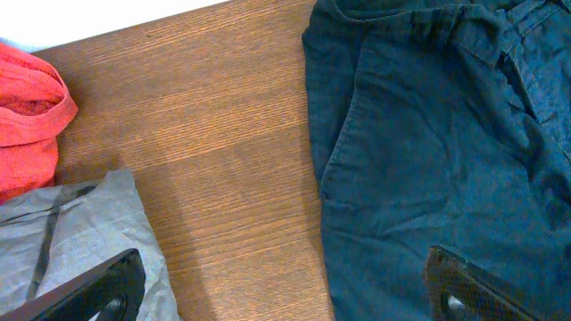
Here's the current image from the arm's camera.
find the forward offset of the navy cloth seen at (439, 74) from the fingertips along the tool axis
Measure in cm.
22.1 centimeters
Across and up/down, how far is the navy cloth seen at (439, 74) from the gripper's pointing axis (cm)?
15.1 centimeters right and 2.5 centimeters up
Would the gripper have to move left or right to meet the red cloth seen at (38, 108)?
left
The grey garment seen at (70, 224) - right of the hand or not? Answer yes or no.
no
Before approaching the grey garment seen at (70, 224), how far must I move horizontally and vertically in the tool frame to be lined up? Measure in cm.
16.9 centimeters left and 7.1 centimeters down
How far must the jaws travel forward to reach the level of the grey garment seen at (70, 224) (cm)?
10.9 centimeters
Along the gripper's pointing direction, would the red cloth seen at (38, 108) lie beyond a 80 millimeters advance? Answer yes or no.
yes
